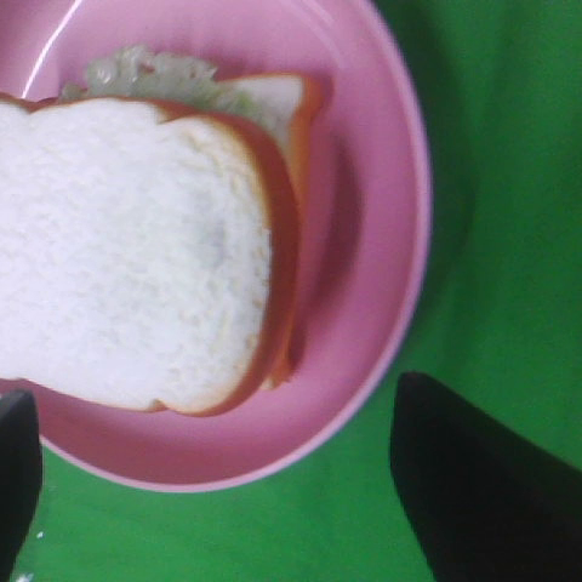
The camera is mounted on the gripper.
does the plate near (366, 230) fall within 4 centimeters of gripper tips no
